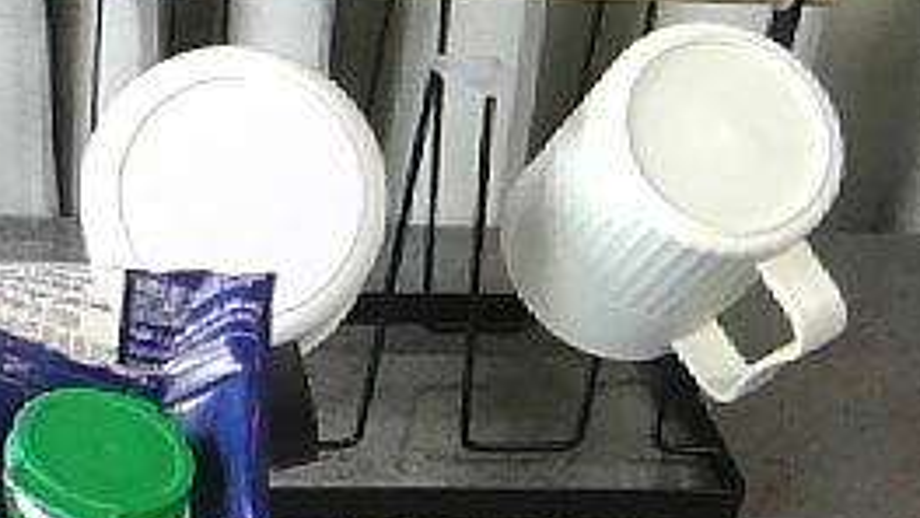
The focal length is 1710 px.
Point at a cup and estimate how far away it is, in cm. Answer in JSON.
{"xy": [673, 197], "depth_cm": 48.9}
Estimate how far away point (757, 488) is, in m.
0.605
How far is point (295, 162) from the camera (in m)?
0.473
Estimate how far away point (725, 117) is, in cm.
50.0
